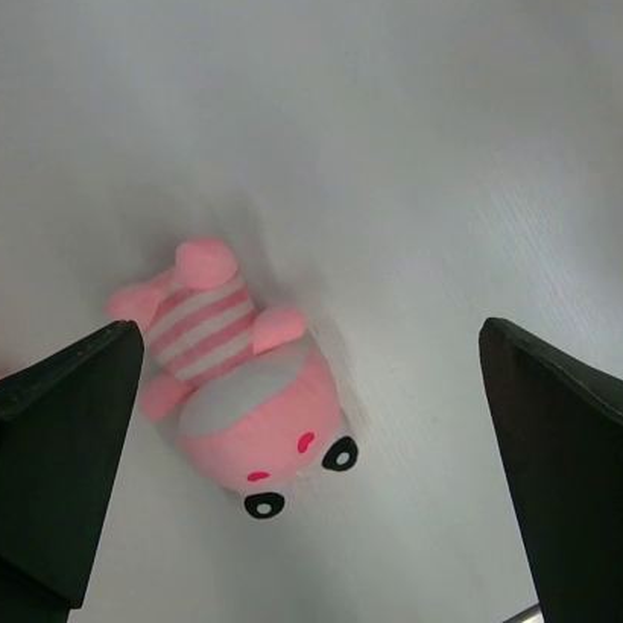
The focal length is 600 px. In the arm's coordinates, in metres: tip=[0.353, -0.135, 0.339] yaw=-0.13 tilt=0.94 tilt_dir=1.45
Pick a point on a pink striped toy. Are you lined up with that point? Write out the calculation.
Pink striped toy: pixel (251, 383)
Where the gripper would land if it went straight down: (317, 310)
Error right in the picture ≈ -0.042 m
Error up in the picture ≈ -0.048 m
Picture right, in the arm's axes = (cos(yaw), sin(yaw)) = (cos(-0.13), sin(-0.13)) = (0.992, -0.130)
Picture up, in the arm's axes = (-sin(yaw), cos(yaw)) = (0.130, 0.992)
Move = error right × picture right + error up × picture up = -0.042 × (0.992, -0.130) + (-0.048) × (0.130, 0.992) = (-0.048, -0.042) m
Target = tip + move = (0.353, -0.135) + (-0.048, -0.042) = (0.305, -0.177) m
Distance to move = √((-0.048)² + (-0.042)²) = 0.064 m
Lined up (within 0.02 m)? 0.064 ≥ 0.02, so no
